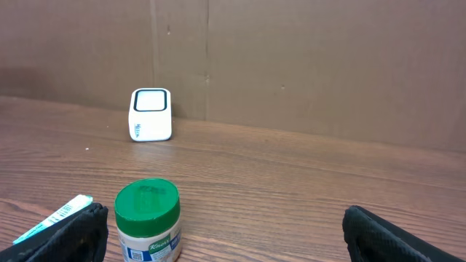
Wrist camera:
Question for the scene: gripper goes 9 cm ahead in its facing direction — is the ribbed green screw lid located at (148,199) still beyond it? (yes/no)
Yes
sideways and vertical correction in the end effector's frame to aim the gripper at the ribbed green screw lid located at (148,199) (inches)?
You'd move 3.4 in left and 3.8 in down.
